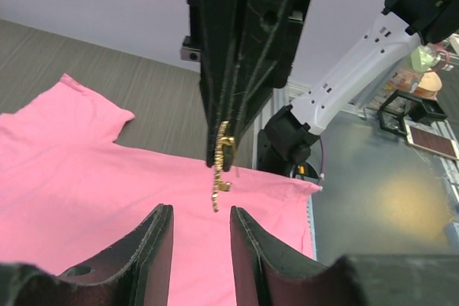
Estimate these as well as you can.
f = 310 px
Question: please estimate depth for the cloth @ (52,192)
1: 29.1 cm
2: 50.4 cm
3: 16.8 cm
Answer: 2

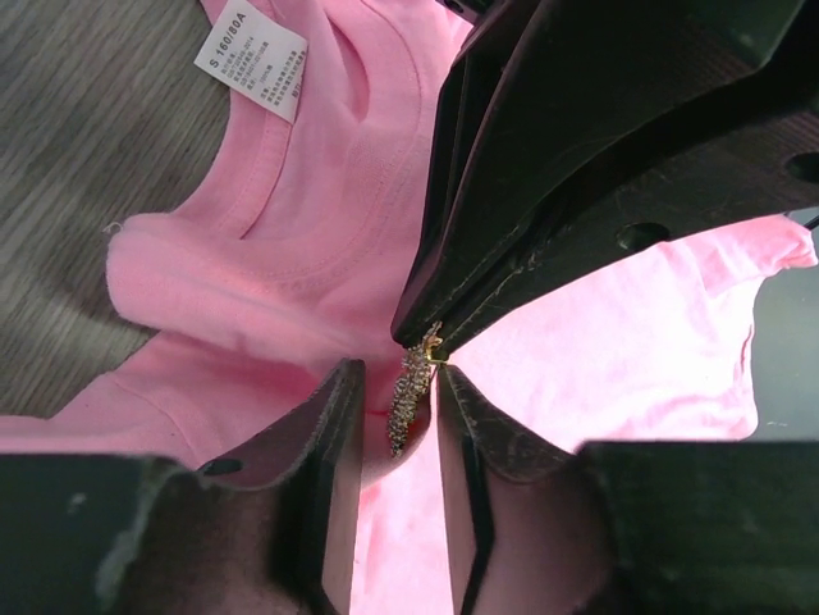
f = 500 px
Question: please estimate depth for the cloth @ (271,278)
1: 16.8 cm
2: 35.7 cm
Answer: 1

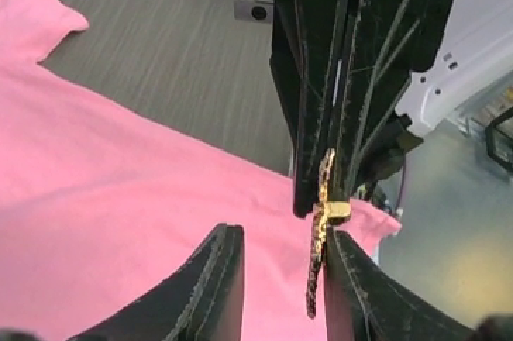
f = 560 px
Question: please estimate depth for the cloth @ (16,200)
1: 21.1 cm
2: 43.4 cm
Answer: 2

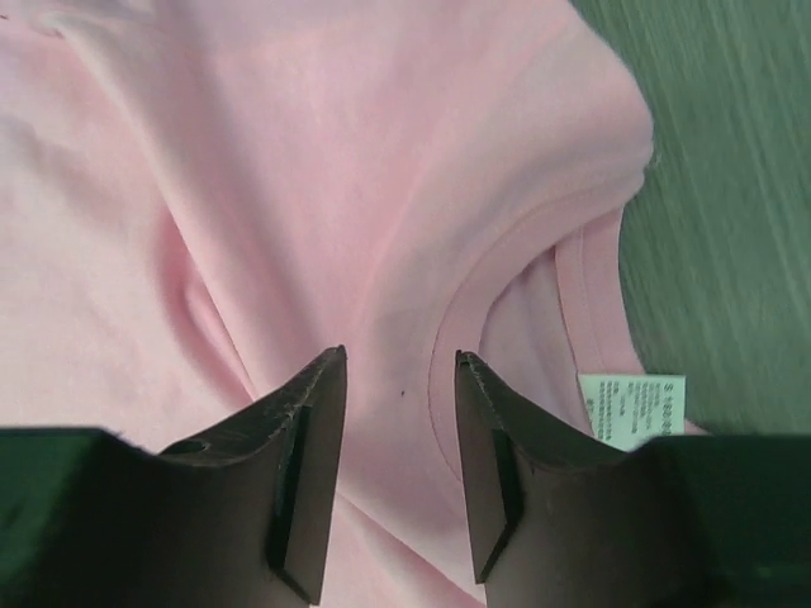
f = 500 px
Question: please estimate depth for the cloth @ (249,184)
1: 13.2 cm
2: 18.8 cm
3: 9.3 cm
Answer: 2

